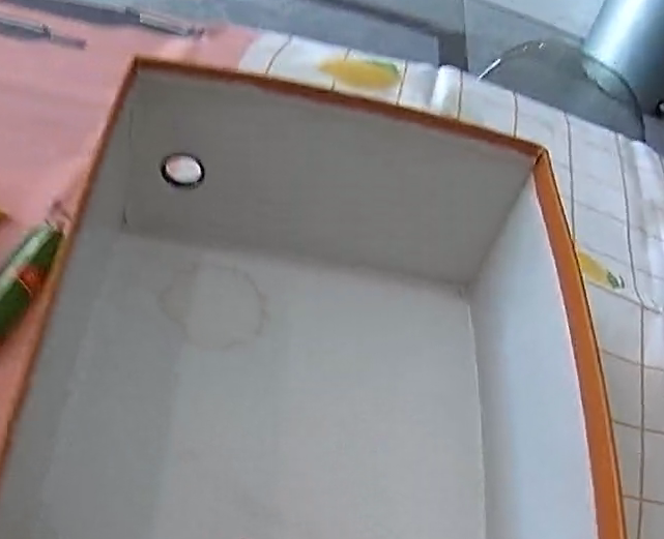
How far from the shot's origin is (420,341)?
1.433 ft

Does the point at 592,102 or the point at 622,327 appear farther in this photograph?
the point at 592,102

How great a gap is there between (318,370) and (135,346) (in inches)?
3.80

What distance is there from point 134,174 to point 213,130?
5.4 cm

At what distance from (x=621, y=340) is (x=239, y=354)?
0.25 metres

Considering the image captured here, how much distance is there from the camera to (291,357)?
1.340ft

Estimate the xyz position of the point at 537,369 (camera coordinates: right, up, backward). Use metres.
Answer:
(0.097, -0.044, -0.353)

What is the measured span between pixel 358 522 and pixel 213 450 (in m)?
0.08

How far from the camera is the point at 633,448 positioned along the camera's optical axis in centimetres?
42.9

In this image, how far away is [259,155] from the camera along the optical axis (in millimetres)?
405

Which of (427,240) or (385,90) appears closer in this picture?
(427,240)

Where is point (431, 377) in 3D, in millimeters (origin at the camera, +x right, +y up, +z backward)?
(55, -58, -423)

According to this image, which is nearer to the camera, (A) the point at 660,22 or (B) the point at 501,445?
(B) the point at 501,445

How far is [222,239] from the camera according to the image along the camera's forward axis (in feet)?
1.46

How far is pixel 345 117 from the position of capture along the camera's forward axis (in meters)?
0.39

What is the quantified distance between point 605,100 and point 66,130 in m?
1.37

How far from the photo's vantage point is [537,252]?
1.232 feet

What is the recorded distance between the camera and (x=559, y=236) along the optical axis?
0.36 metres

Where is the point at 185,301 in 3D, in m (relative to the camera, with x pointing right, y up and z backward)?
(-0.079, -0.017, -0.415)

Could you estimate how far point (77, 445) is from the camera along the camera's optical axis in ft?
1.12

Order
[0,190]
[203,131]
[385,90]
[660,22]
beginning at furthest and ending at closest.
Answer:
[660,22] → [385,90] → [0,190] → [203,131]

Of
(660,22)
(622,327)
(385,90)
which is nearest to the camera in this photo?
(622,327)

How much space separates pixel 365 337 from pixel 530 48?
1398mm
